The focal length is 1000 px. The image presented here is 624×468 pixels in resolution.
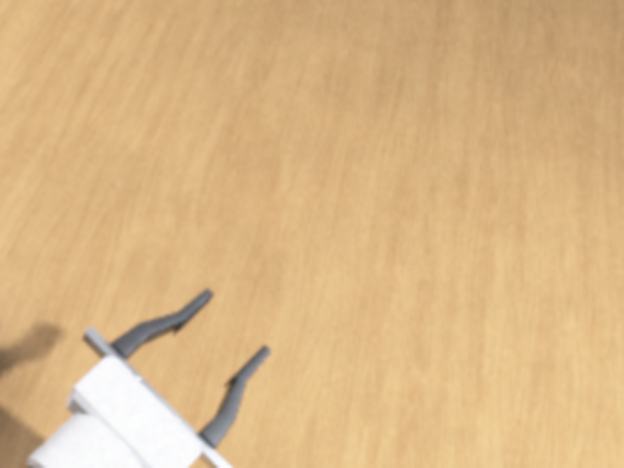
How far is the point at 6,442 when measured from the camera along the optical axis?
69.3 cm

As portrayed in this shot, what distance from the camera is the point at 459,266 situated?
88.6 cm

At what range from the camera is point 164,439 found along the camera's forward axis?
0.563 metres

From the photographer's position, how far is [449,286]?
869 millimetres

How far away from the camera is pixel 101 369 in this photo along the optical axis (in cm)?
56.6
